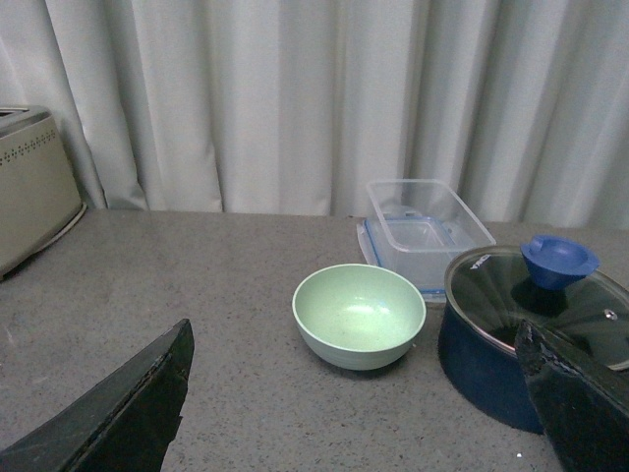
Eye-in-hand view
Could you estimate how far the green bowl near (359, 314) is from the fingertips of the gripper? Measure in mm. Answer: The green bowl near (359, 314) lies roughly 358 mm from the fingertips.
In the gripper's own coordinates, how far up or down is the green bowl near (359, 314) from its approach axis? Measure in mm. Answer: In gripper coordinates, the vertical correction needed to align with the green bowl near (359, 314) is 229 mm down.
